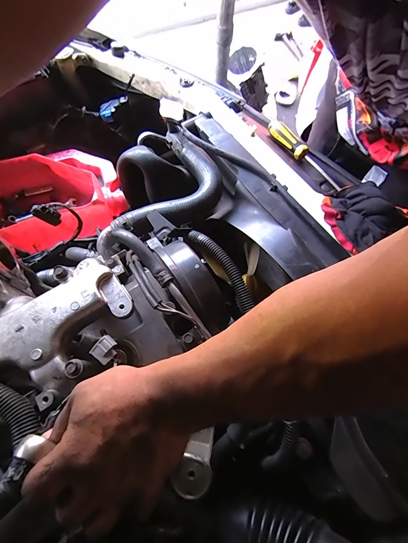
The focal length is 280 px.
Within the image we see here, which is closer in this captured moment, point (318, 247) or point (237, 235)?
point (318, 247)

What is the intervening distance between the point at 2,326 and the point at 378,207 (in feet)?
1.931

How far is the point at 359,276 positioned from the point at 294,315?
0.142 feet

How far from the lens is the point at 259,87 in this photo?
1.903 m

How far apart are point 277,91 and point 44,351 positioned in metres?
2.507

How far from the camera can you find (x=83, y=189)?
65.8cm

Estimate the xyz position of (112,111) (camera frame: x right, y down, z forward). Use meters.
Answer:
(-0.214, -0.374, 0.663)

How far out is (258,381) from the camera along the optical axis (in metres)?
0.185

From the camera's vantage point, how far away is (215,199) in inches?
19.71

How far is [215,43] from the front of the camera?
1.515 meters

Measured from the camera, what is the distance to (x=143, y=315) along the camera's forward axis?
0.378 meters

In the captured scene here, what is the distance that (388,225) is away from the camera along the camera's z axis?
497 mm

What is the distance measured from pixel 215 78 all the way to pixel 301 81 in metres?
0.946

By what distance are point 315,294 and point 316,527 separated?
29.6cm

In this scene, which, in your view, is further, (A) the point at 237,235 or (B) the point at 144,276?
(A) the point at 237,235

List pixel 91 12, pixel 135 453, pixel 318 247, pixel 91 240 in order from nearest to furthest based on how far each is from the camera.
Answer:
1. pixel 91 12
2. pixel 135 453
3. pixel 318 247
4. pixel 91 240

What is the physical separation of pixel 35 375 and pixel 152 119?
2.258 feet

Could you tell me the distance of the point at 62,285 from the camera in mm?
338

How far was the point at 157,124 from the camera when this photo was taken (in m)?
0.771

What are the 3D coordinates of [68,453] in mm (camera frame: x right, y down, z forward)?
(-97, 130, 204)

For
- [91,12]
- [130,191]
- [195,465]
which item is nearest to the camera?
[91,12]

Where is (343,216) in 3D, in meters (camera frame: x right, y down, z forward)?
(0.245, -0.096, 0.498)

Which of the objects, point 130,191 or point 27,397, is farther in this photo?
point 130,191
